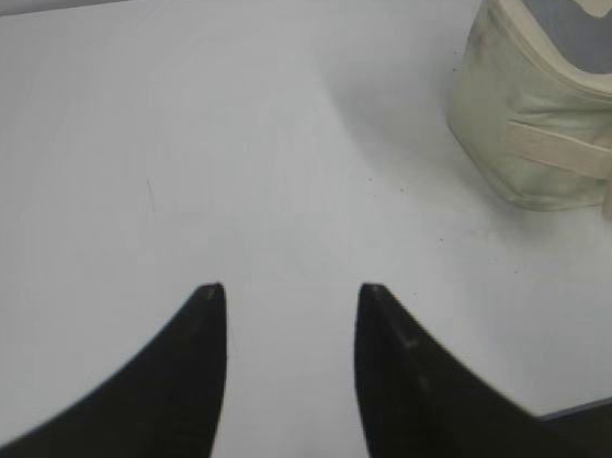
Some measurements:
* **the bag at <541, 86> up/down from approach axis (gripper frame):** 0.5 cm up.
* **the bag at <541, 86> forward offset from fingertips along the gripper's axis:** 25.2 cm.
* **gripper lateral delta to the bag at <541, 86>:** 16.6 cm to the right.
